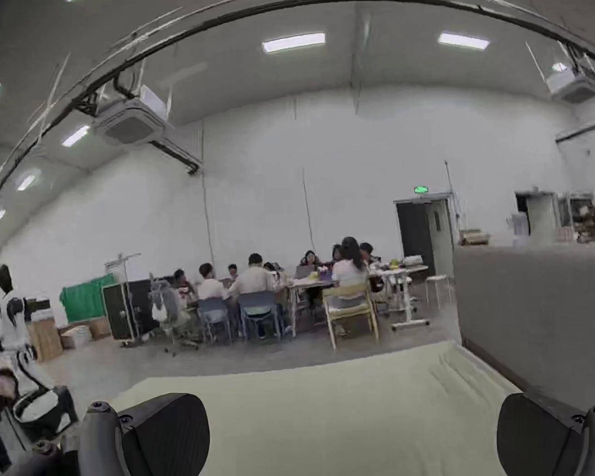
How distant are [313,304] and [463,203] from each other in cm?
460.8

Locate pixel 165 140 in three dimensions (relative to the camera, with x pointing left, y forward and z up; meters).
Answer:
(2.900, 5.006, 2.124)

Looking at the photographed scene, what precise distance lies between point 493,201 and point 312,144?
16.529ft

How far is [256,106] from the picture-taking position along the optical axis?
21.740 feet

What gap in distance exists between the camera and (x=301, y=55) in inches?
197.31

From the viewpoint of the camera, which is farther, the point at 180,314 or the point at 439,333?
the point at 180,314

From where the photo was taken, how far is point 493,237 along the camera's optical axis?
5.499m

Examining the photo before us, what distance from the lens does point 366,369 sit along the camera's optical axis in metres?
1.102

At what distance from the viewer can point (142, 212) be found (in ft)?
22.583

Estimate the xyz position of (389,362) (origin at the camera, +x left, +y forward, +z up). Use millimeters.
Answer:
(-440, 1118, -613)

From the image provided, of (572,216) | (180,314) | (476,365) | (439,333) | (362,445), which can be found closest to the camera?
(362,445)

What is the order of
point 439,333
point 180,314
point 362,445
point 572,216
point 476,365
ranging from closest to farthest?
point 362,445 < point 476,365 < point 439,333 < point 180,314 < point 572,216

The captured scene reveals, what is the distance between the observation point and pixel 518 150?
552.9 centimetres

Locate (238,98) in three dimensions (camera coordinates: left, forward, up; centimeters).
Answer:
(170.1, 630.6, 370.8)

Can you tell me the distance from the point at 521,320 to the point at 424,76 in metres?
7.464

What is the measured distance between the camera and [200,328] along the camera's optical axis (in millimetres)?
4184

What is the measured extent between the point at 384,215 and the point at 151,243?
20.680 ft

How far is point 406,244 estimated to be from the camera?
638.9cm

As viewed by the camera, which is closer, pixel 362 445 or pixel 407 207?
pixel 362 445

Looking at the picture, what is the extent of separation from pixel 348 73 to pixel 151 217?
6.440 meters

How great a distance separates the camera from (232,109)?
671.2 cm

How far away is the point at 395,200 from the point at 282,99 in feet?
13.349

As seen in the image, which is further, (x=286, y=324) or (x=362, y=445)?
(x=286, y=324)
